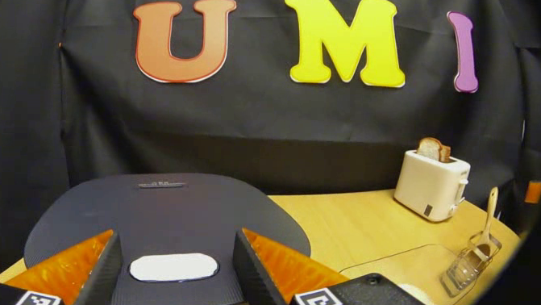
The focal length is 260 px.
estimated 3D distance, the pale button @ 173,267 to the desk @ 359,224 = 509 mm.
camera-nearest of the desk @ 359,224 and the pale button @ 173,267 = The pale button.
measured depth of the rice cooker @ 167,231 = 164 mm.
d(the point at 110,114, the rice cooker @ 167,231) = 606 mm.
